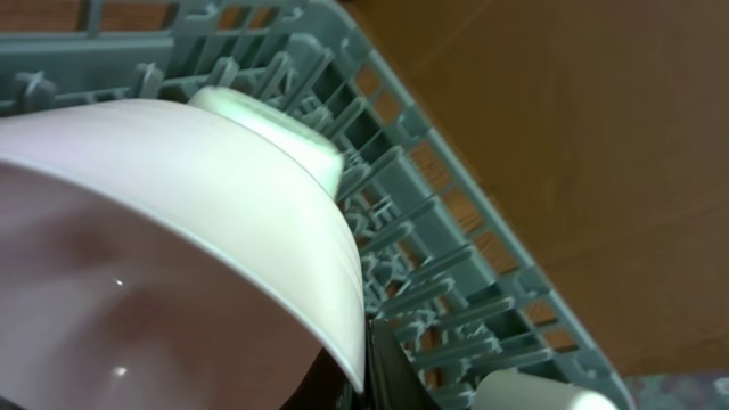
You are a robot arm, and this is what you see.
ok so the spot at (559, 211) and the spot at (340, 380), which one is further away from the camera in this shot

the spot at (559, 211)

What's the camera depth reading for the spot at (96, 345)?

roughly 122 mm

What distance separates the spot at (596, 358) from the camera?

roughly 340 mm

What's the distance from my viewpoint to the spot at (499, 319)?

roughly 376 mm

Please determine how far apart the spot at (596, 358) and the spot at (340, 380) are.

roughly 373 mm

